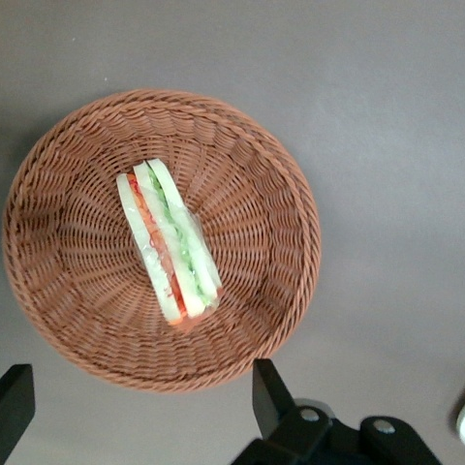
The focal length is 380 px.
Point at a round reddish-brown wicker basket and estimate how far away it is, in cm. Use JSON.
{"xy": [80, 321], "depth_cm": 39.6}
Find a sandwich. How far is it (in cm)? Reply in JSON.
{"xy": [169, 243], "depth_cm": 29.6}
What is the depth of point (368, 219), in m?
0.39
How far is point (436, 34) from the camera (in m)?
0.34
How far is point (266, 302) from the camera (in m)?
0.38
